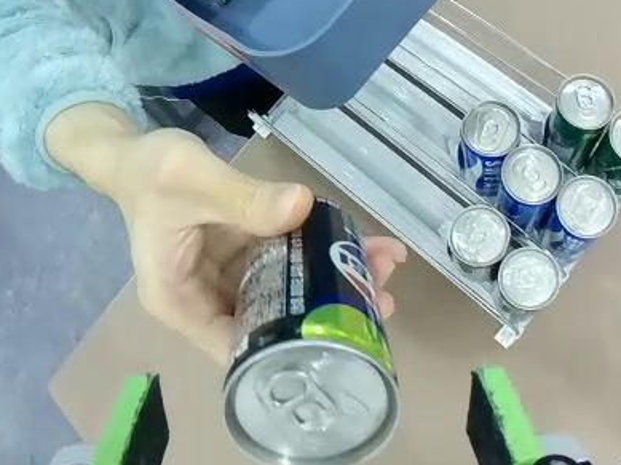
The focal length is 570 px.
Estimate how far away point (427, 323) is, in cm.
58.1
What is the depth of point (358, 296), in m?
0.183
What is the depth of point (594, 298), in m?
0.542
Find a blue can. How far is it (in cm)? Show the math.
Position in the image: (492, 127)
Endpoints: (460, 137), (506, 155)
Size in the image = √((506 − 460)² + (155 − 137)²) = 49 px
Actual size ≈ 4.2 cm
Distance = focal length × actual size ÷ size in the image = 570 × 4.2 ÷ 49 = 48.9 cm
